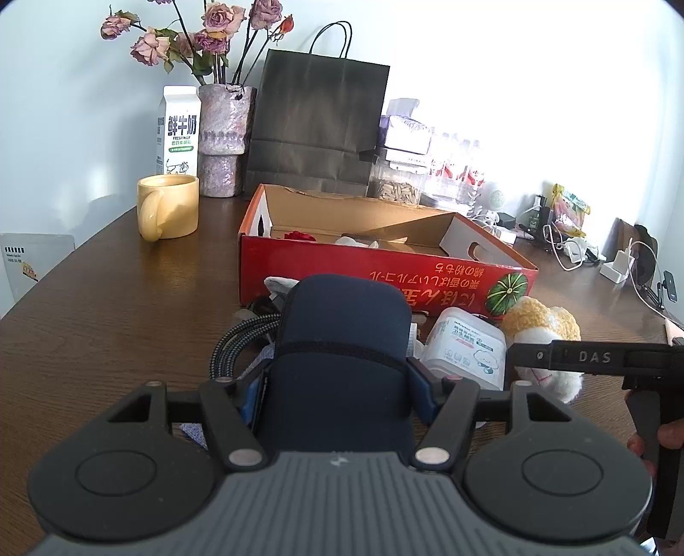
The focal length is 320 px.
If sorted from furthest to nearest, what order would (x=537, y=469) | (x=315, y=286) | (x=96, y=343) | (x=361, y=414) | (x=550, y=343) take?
(x=96, y=343) > (x=550, y=343) > (x=315, y=286) > (x=361, y=414) > (x=537, y=469)

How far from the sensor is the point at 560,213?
81.4 cm

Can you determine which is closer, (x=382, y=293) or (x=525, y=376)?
(x=382, y=293)

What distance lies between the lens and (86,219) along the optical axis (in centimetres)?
68.3

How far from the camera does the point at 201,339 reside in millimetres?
243

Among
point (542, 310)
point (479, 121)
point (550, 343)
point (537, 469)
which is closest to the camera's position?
point (537, 469)

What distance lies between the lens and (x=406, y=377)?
130 mm

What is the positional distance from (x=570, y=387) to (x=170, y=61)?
74.0 cm

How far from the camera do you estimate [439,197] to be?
0.686 metres

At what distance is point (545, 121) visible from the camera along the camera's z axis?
70.7 centimetres

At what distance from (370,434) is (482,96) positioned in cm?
86.7

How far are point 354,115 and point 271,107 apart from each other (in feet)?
0.548

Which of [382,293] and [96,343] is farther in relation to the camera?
[96,343]

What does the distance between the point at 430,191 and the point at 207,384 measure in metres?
0.736

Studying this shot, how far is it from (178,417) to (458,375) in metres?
0.169

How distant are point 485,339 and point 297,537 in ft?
0.736

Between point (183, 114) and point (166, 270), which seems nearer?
point (166, 270)

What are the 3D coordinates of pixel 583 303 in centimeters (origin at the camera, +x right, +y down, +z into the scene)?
(44.6, 3.2, 46.0)

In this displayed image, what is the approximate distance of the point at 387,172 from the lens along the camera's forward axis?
2.084ft

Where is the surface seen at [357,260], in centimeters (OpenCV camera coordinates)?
(1.5, -2.2, 28.0)

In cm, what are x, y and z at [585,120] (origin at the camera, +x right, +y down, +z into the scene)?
(80.3, -53.9, 70.6)

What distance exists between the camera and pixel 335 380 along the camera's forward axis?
119mm

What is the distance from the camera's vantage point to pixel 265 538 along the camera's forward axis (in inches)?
1.45
